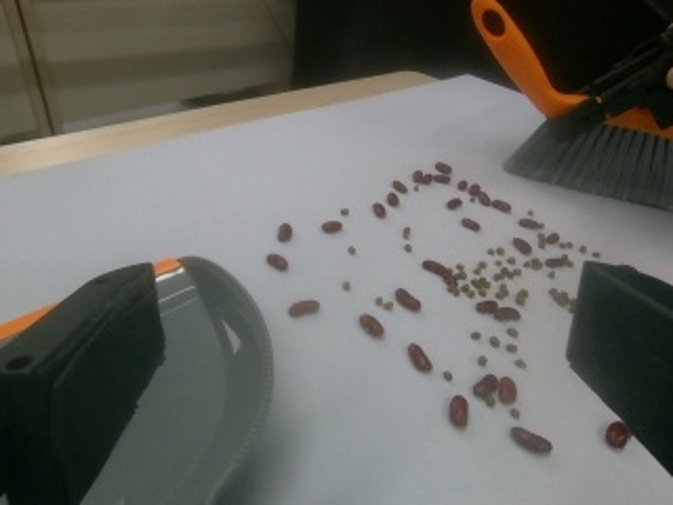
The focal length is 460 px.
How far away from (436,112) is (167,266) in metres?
0.385

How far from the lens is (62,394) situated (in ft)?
0.196

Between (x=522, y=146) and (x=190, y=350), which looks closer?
(x=190, y=350)

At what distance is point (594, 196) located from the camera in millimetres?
411

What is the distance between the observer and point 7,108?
117.2 centimetres

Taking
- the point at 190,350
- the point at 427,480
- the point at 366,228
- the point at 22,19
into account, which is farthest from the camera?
the point at 22,19

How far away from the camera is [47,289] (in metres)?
0.243

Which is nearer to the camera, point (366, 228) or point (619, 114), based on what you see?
point (366, 228)

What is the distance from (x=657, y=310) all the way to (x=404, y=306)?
195mm

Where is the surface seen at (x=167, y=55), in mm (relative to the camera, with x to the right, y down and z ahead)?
(-529, -615, 1401)

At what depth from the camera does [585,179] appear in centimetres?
42.8

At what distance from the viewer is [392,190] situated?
375mm

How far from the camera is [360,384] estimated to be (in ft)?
0.725

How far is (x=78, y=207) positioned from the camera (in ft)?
0.998

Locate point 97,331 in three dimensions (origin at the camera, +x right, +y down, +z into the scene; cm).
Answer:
(-3.7, 1.2, 6.9)

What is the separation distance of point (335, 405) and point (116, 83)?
1.440 m

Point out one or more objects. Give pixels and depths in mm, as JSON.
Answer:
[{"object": "bristles", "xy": [600, 163], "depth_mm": 458}]

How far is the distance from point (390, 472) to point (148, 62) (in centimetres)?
149.5
